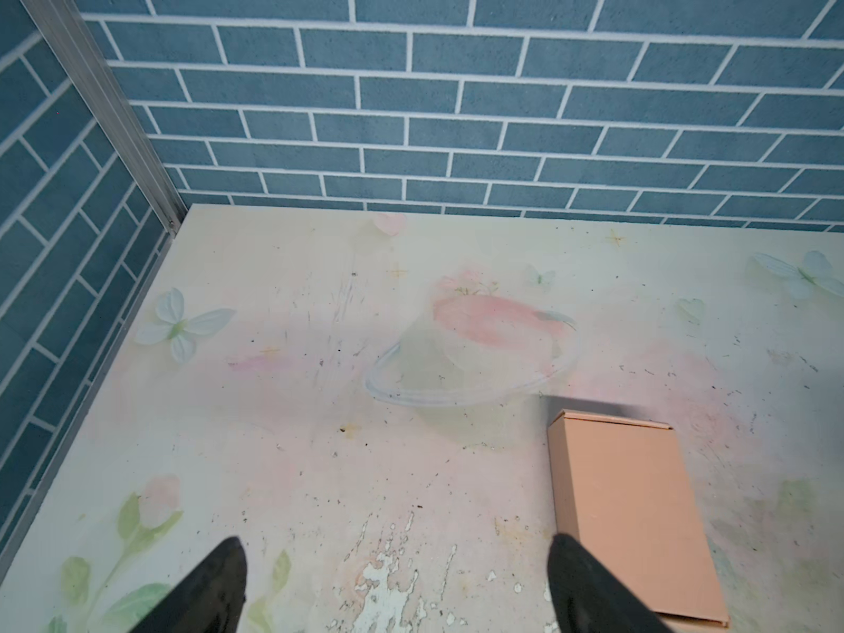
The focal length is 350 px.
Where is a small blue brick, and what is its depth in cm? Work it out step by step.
Position in the image: (444, 54)
Edges: (413, 52), (518, 56)
Apparent span = sqrt((518 - 413)^2 + (56 - 52)^2) = 105 px
True span ≈ 11.9 cm
Depth = focal length * true span / apparent span = 350 * 11.9 / 105 = 39.7 cm
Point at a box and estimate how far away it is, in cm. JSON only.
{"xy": [626, 510], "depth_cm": 30.7}
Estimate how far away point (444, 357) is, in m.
0.430
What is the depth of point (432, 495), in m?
0.353
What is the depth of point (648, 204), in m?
0.539
